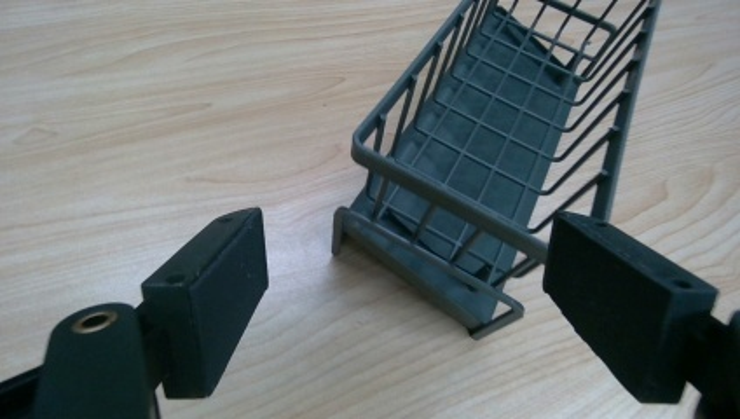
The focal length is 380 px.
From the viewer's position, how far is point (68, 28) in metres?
0.275

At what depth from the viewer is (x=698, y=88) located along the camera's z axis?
1.142 feet

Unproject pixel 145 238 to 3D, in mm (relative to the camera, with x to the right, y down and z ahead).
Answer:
(-125, 16, 209)

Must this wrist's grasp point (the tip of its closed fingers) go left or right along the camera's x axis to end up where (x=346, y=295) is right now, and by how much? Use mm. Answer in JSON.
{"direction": "left", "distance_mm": 23}

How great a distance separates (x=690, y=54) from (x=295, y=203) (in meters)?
0.417

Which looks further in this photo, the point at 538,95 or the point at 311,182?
the point at 538,95

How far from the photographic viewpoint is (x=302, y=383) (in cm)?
18.7

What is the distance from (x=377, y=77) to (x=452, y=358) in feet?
0.688

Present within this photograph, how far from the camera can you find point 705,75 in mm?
359

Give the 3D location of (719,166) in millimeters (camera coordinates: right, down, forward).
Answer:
(279, -35, 300)

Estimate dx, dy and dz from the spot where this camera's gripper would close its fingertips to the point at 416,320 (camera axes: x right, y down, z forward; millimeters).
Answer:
(16, 54, 96)

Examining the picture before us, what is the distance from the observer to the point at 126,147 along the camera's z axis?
235 millimetres

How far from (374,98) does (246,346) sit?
191 mm

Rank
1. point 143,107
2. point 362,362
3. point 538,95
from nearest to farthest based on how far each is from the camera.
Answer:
point 362,362
point 143,107
point 538,95

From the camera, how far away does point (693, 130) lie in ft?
1.043

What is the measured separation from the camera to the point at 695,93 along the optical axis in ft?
1.126

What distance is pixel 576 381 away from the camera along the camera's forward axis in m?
0.205

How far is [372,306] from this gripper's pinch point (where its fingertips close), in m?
0.107

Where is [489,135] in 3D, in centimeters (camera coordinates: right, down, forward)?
(7.9, -5.0, 25.1)

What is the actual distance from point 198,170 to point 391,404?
17.5 cm

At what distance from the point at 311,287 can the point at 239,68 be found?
0.176 m

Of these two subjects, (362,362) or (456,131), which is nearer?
(362,362)

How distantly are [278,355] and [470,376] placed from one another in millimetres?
101

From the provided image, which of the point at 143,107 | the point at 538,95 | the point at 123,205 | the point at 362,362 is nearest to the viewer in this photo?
the point at 362,362

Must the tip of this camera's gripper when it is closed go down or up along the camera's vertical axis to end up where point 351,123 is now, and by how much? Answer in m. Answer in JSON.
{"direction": "up", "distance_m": 0.069}

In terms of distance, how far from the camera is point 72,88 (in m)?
0.251

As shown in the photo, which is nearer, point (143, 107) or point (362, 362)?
point (362, 362)
